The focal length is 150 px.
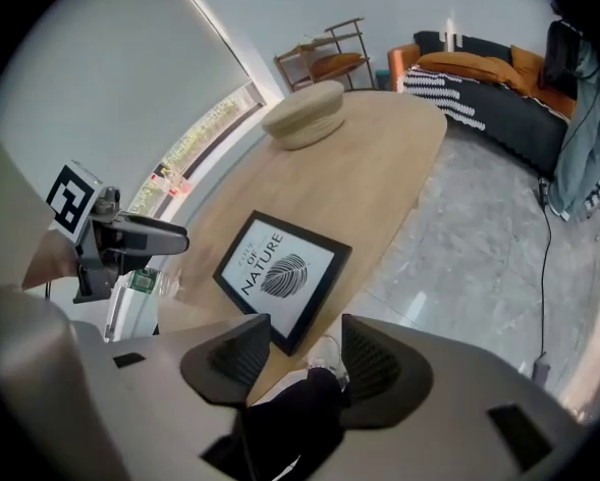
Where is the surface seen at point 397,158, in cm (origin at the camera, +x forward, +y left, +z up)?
(22.7, -17.3, 14.5)

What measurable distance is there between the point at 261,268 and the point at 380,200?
20.8cm

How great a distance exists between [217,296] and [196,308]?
79mm

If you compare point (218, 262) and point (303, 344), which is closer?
point (303, 344)

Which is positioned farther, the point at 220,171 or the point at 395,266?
the point at 220,171

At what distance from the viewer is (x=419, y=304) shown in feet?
1.614

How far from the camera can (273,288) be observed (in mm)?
212

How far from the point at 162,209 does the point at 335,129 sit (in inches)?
52.91

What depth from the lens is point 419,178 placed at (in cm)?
19.6

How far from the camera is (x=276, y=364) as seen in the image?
0.571ft

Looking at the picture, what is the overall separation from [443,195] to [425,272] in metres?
0.422

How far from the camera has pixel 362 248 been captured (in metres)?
0.192

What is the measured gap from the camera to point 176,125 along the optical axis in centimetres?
72.7

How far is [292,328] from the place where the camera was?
17.8cm

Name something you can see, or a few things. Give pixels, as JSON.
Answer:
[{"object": "sofa", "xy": [485, 72]}]

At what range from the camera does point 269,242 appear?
0.250 m

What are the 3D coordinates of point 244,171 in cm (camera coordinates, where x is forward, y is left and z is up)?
(42.6, 16.5, 20.5)

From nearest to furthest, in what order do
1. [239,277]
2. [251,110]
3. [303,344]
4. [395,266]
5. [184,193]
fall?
[303,344]
[239,277]
[395,266]
[184,193]
[251,110]
